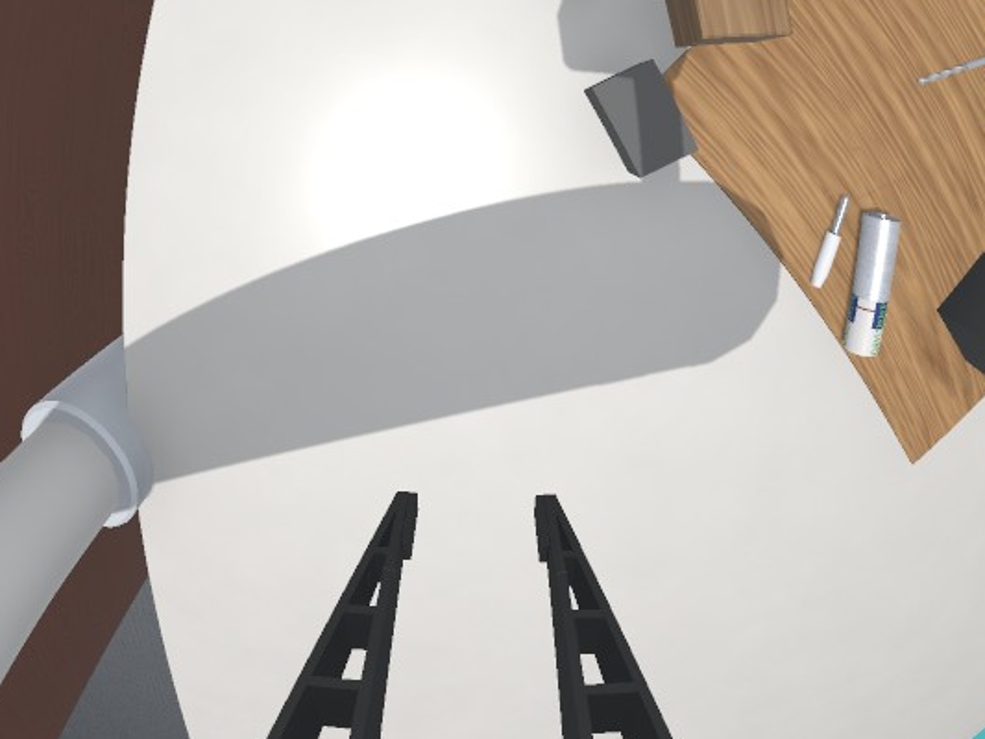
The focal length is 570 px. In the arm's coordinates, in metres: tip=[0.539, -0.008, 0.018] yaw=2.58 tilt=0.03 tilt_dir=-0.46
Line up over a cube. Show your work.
Cube: pixel (725, 12)
Going straight down, the gripper lands at: (486, 343)
Gap right in the picture ~ 0.077 m
Gap up in the picture ~ 0.144 m
Picture right, in the arm's axes = (cos(yaw), sin(yaw)) = (cos(2.58), sin(2.58)) = (-0.846, 0.533)
Picture up, in the arm's axes = (-sin(yaw), cos(yaw)) = (-0.533, -0.846)
Move = gap right * picture right + gap up * picture up = 0.077 * (-0.846, 0.533) + 0.144 * (-0.533, -0.846) = (-0.142, -0.081) m
Target = tip + move = (0.539, -0.008) + (-0.142, -0.081) = (0.397, -0.089) m
Distance to move = sqrt((-0.142)**2 + (-0.081)**2) = 0.163 m
Lined up already (within 0.02 m)? 0.163 >= 0.02, so no
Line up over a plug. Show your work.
Plug: pixel (828, 246)
Going straight down, the gripper lands at: (486, 343)
Gap right in the picture ~ 0.149 m
Gap up in the picture ~ 0.060 m
Picture right, in the arm's axes = (cos(yaw), sin(yaw)) = (cos(2.58), sin(2.58)) = (-0.846, 0.533)
Picture up, in the arm's axes = (-sin(yaw), cos(yaw)) = (-0.533, -0.846)
Move = gap right * picture right + gap up * picture up = 0.149 * (-0.846, 0.533) + 0.060 * (-0.533, -0.846) = (-0.158, 0.029) m
Target = tip + move = (0.539, -0.008) + (-0.158, 0.029) = (0.381, 0.021) m
Distance to move = sqrt((-0.158)**2 + 0.029**2) = 0.161 m
Lined up already (within 0.02 m)? 0.161 >= 0.02, so no
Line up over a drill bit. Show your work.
Drill bit: pixel (963, 67)
Going straight down, the gripper lands at: (486, 343)
Gap right in the picture ~ 0.218 m
Gap up in the picture ~ 0.163 m
Picture right, in the arm's axes = (cos(yaw), sin(yaw)) = (cos(2.58), sin(2.58)) = (-0.846, 0.533)
Picture up, in the arm's axes = (-sin(yaw), cos(yaw)) = (-0.533, -0.846)
Move = gap right * picture right + gap up * picture up = 0.218 * (-0.846, 0.533) + 0.163 * (-0.533, -0.846) = (-0.271, -0.022) m
Target = tip + move = (0.539, -0.008) + (-0.271, -0.022) = (0.268, -0.030) m
Distance to move = sqrt((-0.271)**2 + (-0.022)**2) = 0.272 m
Lined up already (within 0.02 m)? 0.272 >= 0.02, so no
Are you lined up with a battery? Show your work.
Battery: pixel (871, 283)
Going straight down, the gripper lands at: (486, 343)
Gap right in the picture ~ 0.170 m
Gap up in the picture ~ 0.049 m
Picture right, in the arm's axes = (cos(yaw), sin(yaw)) = (cos(2.58), sin(2.58)) = (-0.846, 0.533)
Picture up, in the arm's axes = (-sin(yaw), cos(yaw)) = (-0.533, -0.846)
Move = gap right * picture right + gap up * picture up = 0.170 * (-0.846, 0.533) + 0.049 * (-0.533, -0.846) = (-0.170, 0.049) m
Target = tip + move = (0.539, -0.008) + (-0.170, 0.049) = (0.369, 0.041) m
Distance to move = sqrt((-0.170)**2 + 0.049**2) = 0.177 m
Lined up (within 0.02 m)? 0.177 >= 0.02, so no
